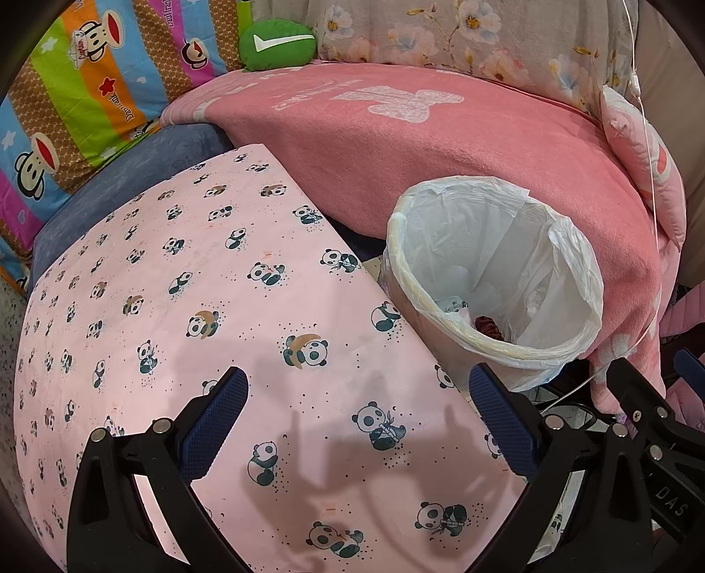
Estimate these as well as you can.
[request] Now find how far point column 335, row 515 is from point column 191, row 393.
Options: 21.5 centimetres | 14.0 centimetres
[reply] 14.0 centimetres
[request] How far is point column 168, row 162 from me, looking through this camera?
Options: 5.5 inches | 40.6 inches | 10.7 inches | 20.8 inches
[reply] 20.8 inches
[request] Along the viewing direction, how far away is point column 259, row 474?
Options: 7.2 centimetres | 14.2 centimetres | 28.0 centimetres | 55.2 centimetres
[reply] 14.2 centimetres
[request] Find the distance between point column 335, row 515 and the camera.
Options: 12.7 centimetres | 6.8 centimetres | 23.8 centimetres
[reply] 12.7 centimetres
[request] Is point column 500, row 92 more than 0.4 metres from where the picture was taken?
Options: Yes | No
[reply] Yes
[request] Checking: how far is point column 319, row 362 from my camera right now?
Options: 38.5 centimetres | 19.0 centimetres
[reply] 19.0 centimetres
